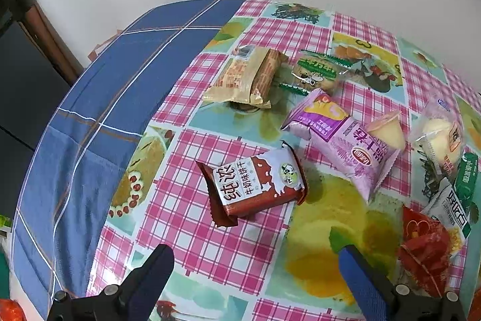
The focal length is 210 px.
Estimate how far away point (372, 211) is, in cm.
16.5
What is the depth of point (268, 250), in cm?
16.0
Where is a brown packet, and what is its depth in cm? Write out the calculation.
Pixel: (243, 187)
Edge pixels: (209, 195), (302, 168)
Span in pixels = √((302 - 209)² + (195 - 168)²) = 97 px
True span ≈ 7.3 cm
Depth = focal length × true span / span in pixels = 210 × 7.3 / 97 = 15.8 cm
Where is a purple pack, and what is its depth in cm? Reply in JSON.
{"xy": [363, 157], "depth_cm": 14.4}
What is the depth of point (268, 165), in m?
0.15
